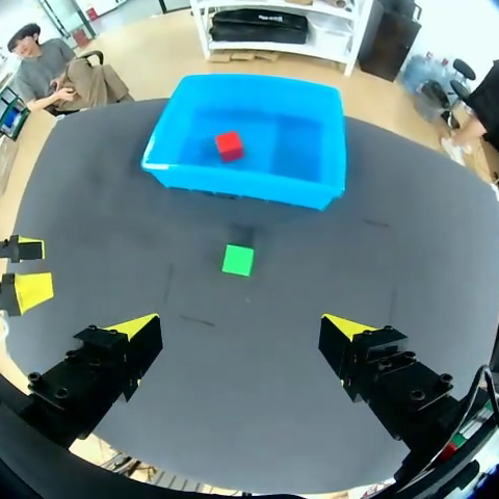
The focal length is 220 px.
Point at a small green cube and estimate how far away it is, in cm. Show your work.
Pixel: (237, 260)
Edges: (223, 257), (252, 262)
Apparent size = √((252 − 223)² + (262 − 257)²) = 29 px
Real size ≈ 3.2 cm
Depth = focal length × real size / apparent size = 220 × 3.2 / 29 = 24.3 cm
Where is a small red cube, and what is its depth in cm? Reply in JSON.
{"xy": [229, 142], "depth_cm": 26.2}
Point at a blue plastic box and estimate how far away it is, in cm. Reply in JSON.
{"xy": [288, 122], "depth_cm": 29.6}
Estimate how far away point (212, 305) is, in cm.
26.0
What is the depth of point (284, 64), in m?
1.21
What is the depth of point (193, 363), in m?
0.25
